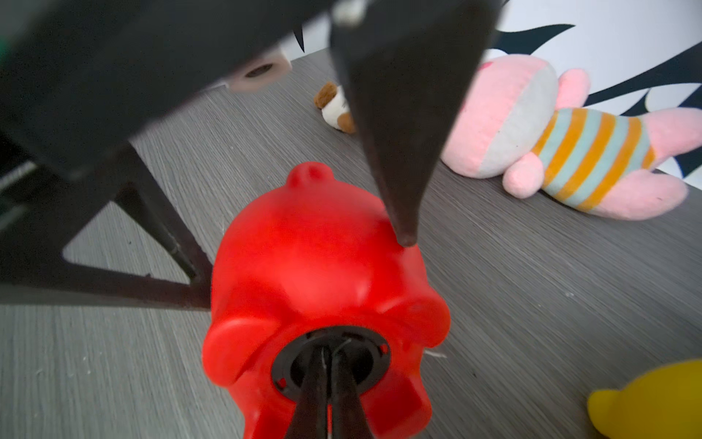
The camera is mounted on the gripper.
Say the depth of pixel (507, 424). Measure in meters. The camera is 0.149 m from pixel (507, 424).
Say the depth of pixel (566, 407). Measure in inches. That's 6.0 in.
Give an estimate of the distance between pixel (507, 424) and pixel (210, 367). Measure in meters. It comes to 0.177 m.
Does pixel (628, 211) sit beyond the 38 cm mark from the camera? No
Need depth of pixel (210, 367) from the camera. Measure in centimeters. Somewhere near 7.0 cm.
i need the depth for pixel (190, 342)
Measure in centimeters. Pixel (190, 342) sits about 17.7 cm away.
